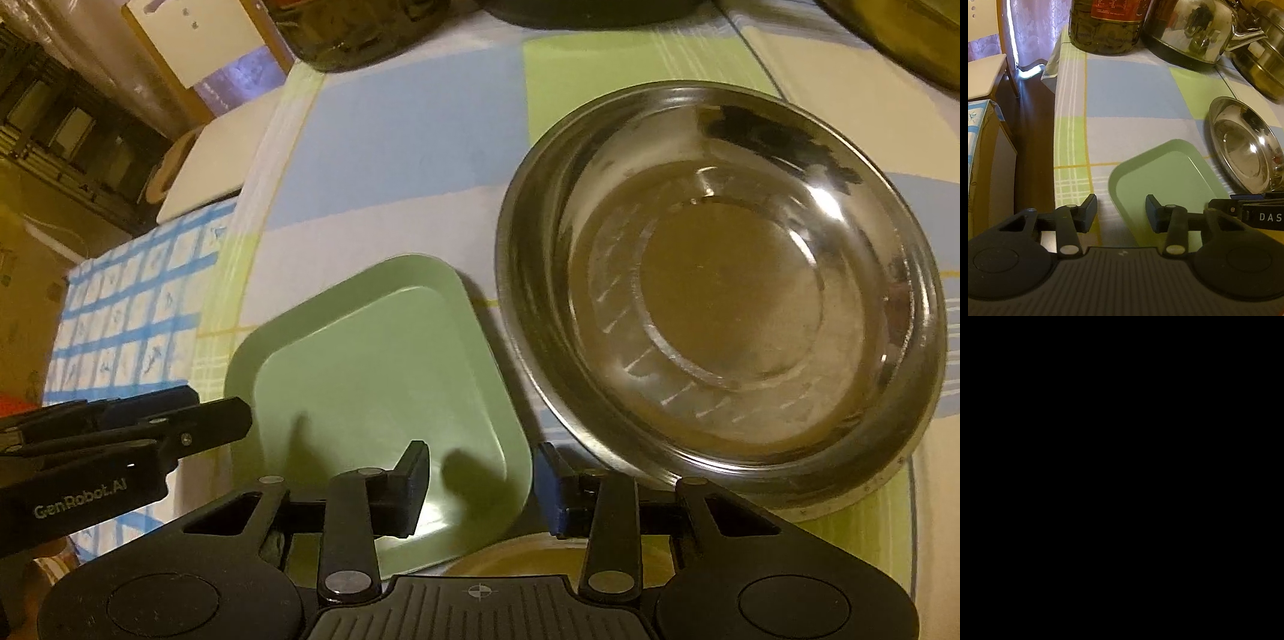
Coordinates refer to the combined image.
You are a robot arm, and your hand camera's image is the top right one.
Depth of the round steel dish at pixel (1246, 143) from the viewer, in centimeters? around 29 centimeters
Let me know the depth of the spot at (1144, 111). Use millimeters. around 267 millimeters
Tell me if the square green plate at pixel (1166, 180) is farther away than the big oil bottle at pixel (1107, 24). no
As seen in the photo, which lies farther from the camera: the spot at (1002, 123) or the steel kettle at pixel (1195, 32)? the spot at (1002, 123)
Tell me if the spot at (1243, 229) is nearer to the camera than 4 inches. yes
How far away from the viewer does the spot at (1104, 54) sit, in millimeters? around 315 millimeters
